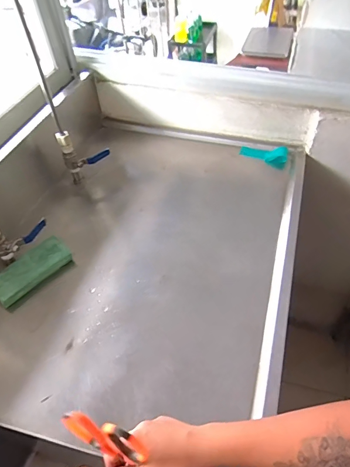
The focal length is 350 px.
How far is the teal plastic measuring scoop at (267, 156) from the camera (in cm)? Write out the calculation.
Opposite edges: (239, 153), (288, 153)
Actual span: about 13.3 cm
Apparent span = 288 - 239 = 49 px
Distance from the camera = focal length * actual span / apparent span = 350 * 13.3 / 49 = 95.0 cm
